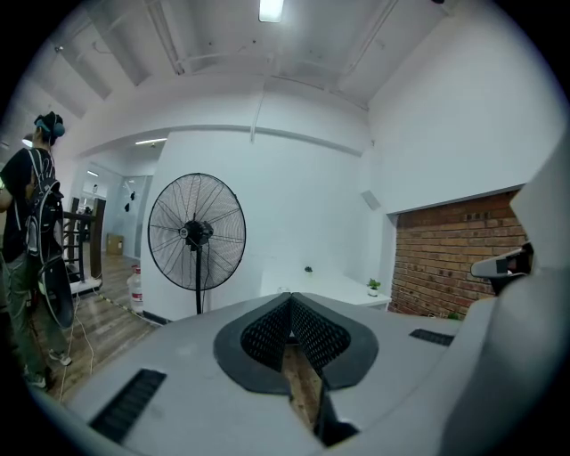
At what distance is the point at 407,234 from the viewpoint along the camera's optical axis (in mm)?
1041

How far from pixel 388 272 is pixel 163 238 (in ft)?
6.280

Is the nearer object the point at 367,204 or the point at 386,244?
the point at 386,244

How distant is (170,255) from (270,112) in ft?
5.201

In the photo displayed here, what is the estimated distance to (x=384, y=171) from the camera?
3.991ft

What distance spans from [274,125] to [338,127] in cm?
73.5

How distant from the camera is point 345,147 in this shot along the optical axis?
128.2 cm

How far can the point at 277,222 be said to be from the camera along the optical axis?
116.3 centimetres

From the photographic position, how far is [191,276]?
0.780m

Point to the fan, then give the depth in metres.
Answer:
(196, 234), 0.756 metres

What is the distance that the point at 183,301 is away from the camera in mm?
969

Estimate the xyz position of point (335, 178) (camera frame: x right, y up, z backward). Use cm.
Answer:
(48.6, 51.4, -129.1)

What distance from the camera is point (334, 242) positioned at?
1235 millimetres

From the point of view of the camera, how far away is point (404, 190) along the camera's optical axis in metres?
0.978

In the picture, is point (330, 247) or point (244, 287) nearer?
point (244, 287)

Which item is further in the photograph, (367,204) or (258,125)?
(367,204)

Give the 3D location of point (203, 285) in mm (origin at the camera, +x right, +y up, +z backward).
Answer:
(-590, -398, -814)

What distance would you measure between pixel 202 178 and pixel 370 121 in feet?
6.836
